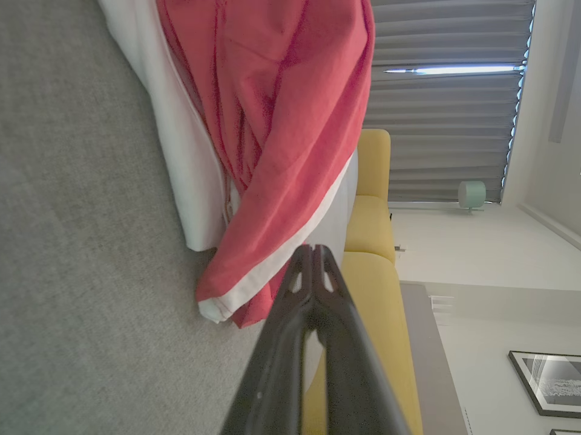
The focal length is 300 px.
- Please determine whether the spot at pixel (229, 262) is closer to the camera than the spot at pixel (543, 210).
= Yes
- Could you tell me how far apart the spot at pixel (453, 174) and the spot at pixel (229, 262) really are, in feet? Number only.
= 12.3
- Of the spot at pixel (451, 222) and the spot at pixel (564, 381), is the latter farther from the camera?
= No
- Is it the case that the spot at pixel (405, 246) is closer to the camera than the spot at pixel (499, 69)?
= Yes
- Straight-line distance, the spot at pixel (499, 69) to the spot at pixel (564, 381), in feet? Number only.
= 9.6
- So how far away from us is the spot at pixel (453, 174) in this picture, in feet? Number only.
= 10.9
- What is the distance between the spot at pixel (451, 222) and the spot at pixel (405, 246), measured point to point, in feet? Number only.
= 2.7
